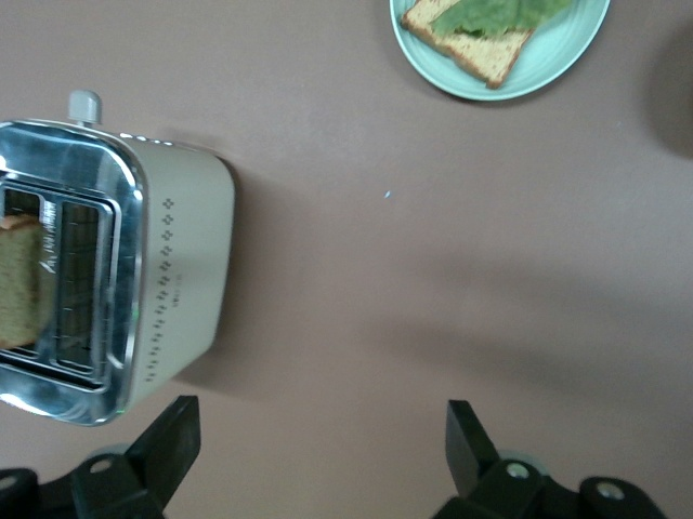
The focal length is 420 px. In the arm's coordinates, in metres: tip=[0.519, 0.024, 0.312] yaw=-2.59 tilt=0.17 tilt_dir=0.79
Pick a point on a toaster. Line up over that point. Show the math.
Toaster: pixel (118, 271)
Going straight down, the gripper lands at: (386, 283)
Gap right in the picture ≈ -0.192 m
Gap up in the picture ≈ 0.039 m
Picture right, in the arm's axes = (cos(yaw), sin(yaw)) = (cos(-2.59), sin(-2.59)) = (-0.852, -0.524)
Picture up, in the arm's axes = (-sin(yaw), cos(yaw)) = (0.524, -0.852)
Move = gap right * picture right + gap up * picture up = -0.192 * (-0.852, -0.524) + 0.039 * (0.524, -0.852) = (0.184, 0.067) m
Target = tip + move = (0.519, 0.024) + (0.184, 0.067) = (0.703, 0.091) m
Length of the move = sqrt(0.184^2 + 0.067^2) = 0.196 m
Already lined up (within 0.02 m)? 0.196 >= 0.02, so no
